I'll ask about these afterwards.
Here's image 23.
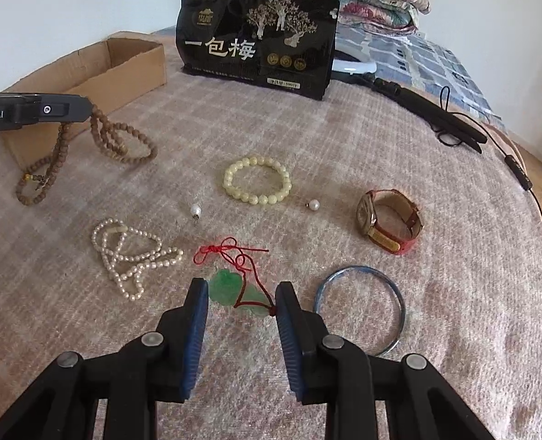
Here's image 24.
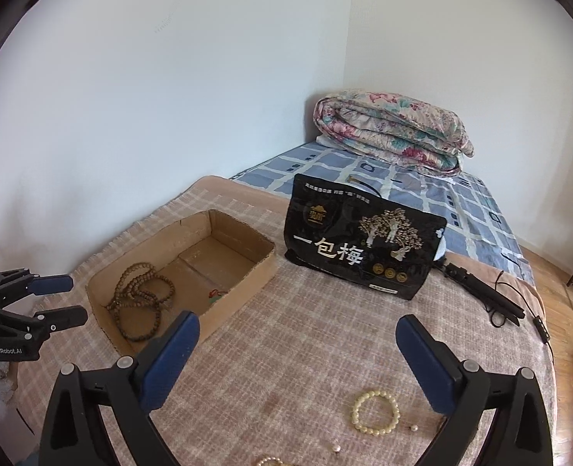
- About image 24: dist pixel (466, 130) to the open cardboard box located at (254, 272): 149 centimetres.
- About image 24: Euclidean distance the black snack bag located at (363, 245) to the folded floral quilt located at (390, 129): 81 centimetres.
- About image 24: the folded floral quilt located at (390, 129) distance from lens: 90 centimetres.
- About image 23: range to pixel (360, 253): 21 centimetres.
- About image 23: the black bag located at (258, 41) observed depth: 34 centimetres.
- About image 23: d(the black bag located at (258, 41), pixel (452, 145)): 31 centimetres.
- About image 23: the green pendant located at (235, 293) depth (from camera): 18 centimetres.
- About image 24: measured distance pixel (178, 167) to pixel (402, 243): 53 centimetres.
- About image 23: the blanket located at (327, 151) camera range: 29 centimetres.
